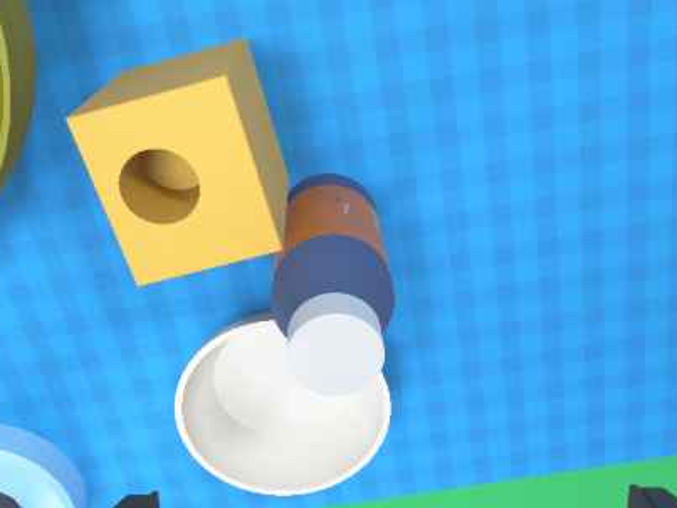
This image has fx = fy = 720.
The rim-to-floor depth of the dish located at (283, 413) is 1.0 inches.
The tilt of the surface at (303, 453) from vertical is 31 deg.
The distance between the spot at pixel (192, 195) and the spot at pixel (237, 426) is 5.8 inches.
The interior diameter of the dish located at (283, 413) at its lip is 3.6 inches.
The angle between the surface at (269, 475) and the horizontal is 73 deg.
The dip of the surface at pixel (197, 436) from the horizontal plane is 73 deg.
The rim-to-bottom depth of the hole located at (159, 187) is 1.3 inches.
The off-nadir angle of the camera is 25 deg.
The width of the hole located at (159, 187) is 1.0 inches.
